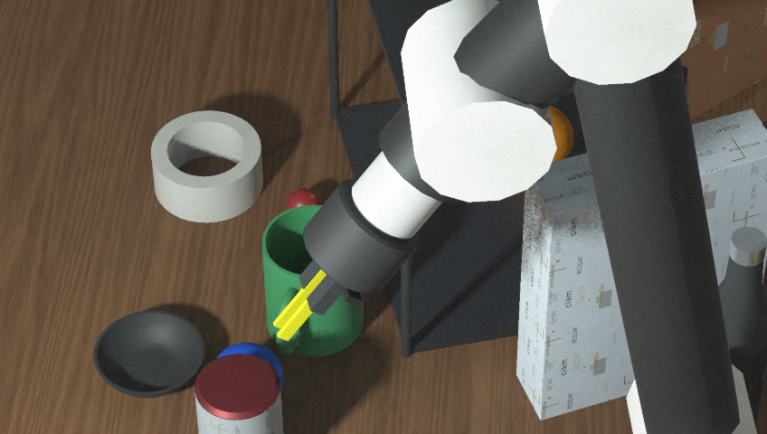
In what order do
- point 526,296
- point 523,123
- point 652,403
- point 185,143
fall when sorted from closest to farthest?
point 523,123
point 652,403
point 526,296
point 185,143

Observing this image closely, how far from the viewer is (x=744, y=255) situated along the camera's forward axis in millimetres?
2124

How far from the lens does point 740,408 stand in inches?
83.18

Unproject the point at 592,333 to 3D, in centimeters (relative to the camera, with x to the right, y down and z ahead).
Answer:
(18.4, 10.2, 223.1)

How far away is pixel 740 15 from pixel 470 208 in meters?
0.33

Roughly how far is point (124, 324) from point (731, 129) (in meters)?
0.59

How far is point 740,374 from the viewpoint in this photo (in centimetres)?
215.4

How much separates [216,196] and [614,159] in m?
0.69

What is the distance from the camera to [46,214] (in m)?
2.48

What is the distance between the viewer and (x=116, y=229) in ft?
8.08

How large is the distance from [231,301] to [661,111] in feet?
2.31

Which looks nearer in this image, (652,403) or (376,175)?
(376,175)

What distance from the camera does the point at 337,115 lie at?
2560mm

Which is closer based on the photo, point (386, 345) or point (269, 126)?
point (386, 345)

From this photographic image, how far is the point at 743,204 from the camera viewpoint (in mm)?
2179

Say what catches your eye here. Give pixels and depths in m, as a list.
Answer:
- bowl (148, 353): 2.348 m

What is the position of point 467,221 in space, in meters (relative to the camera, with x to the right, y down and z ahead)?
(0.081, 0.005, 2.456)

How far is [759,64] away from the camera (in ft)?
8.47
